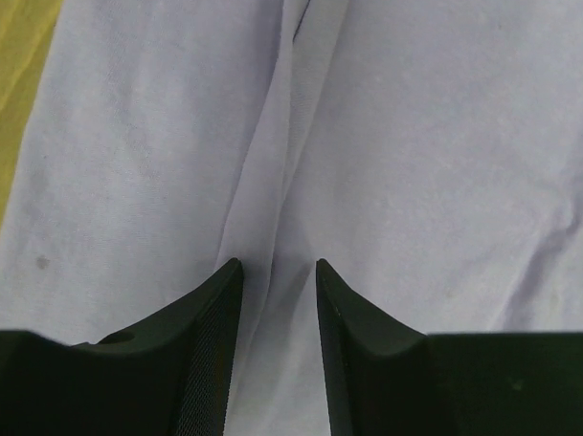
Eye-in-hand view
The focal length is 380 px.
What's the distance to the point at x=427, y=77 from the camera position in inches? 6.5 inches
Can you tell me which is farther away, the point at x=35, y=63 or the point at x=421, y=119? the point at x=421, y=119
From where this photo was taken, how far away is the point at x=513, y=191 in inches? 7.1 inches
